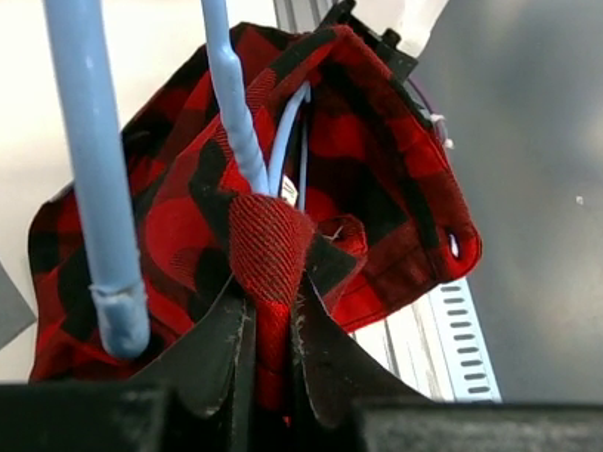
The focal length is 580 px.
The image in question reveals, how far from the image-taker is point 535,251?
0.55 meters

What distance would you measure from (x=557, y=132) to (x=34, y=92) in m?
0.55

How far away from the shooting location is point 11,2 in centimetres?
61.3

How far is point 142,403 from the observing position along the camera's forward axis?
34 mm

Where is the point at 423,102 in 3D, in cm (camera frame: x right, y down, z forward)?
(12.9, -13.1, 61.9)

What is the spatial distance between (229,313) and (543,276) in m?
0.49

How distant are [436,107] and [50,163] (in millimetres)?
395

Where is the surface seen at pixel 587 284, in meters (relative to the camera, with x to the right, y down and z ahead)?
(0.261, 0.053, 0.544)

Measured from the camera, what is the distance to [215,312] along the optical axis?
0.363ft

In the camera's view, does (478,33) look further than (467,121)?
Yes

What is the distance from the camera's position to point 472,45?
672 millimetres

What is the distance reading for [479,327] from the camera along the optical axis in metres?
0.51

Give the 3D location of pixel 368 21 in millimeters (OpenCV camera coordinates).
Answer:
(50, -155, 436)

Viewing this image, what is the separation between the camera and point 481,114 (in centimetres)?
62.3

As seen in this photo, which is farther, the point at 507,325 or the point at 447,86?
the point at 447,86

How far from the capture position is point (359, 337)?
490 mm

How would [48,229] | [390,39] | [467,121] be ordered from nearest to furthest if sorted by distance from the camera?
[390,39], [48,229], [467,121]

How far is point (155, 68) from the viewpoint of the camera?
0.60 m

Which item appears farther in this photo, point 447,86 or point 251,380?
point 447,86

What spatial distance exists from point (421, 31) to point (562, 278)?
0.27m

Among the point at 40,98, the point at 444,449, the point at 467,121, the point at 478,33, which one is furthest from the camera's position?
the point at 478,33

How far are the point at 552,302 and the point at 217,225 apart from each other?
0.48 metres
